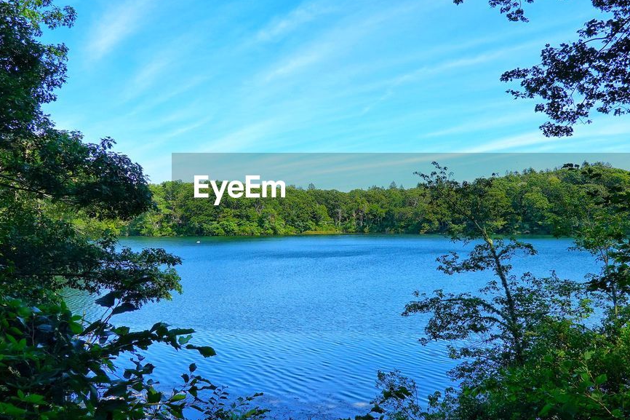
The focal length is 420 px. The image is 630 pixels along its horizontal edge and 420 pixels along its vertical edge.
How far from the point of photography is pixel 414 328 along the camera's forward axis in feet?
52.0

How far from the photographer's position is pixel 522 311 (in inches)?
341

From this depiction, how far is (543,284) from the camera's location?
9297 mm

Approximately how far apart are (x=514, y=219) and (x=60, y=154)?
11.0 m

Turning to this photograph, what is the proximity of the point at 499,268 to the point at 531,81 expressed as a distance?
17.4ft

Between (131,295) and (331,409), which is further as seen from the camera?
(331,409)

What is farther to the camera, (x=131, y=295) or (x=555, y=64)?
(x=555, y=64)

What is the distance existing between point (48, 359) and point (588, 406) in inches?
68.7

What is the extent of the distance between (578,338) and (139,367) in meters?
7.40

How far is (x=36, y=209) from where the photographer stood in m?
9.56

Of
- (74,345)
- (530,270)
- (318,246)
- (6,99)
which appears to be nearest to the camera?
(74,345)

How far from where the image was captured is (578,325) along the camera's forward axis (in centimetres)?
740

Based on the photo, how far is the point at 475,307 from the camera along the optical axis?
8.88m

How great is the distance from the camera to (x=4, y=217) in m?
8.05

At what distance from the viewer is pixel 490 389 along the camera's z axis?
5253 mm

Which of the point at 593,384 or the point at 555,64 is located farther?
the point at 555,64

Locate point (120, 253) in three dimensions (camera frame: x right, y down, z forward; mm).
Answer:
(-4353, 950, 9360)

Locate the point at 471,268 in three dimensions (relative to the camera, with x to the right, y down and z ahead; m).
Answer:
(3.43, 1.25, 9.31)

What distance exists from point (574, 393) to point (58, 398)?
1.60 metres

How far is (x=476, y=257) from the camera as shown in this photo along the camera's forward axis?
9304 mm

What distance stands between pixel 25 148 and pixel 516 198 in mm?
28781

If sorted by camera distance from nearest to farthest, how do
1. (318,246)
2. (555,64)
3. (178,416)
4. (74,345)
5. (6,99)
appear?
(74,345) → (178,416) → (555,64) → (6,99) → (318,246)

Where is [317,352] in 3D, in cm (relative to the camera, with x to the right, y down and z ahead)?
(7, 449, 1356)
